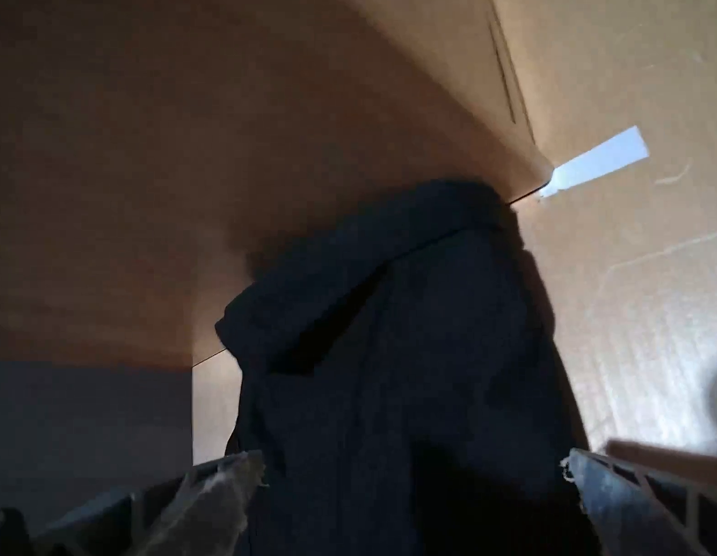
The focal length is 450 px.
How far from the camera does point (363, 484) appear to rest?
189mm

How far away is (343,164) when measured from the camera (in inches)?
6.49

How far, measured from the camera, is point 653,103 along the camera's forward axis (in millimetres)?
155

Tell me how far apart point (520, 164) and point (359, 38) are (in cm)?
8.3

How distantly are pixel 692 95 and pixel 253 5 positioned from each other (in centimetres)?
15.2

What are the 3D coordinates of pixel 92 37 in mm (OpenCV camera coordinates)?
(-68, -61, 109)

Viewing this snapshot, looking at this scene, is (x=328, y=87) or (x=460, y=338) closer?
(x=328, y=87)

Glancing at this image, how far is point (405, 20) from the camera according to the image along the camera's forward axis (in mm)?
128

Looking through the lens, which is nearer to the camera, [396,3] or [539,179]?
[396,3]

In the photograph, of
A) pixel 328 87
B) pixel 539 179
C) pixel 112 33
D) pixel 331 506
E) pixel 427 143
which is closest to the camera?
pixel 112 33

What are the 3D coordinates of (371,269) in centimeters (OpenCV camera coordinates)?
(0.5, -0.4, 18.3)

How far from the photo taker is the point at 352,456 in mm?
198

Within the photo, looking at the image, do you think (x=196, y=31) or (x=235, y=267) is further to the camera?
(x=235, y=267)

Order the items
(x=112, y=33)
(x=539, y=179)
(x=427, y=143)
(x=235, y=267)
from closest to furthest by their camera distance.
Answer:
(x=112, y=33), (x=427, y=143), (x=539, y=179), (x=235, y=267)

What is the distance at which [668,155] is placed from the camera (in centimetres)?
14.7

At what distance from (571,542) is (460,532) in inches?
1.63

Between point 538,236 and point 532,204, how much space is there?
1.6 centimetres

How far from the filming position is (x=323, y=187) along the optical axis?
0.177m

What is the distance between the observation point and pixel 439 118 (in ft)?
0.483

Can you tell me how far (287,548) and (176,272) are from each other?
6.19 inches

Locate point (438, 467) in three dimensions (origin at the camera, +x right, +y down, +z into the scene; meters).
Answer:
(0.030, 0.074, 0.164)

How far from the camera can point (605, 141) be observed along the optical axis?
167 mm

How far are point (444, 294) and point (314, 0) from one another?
104mm
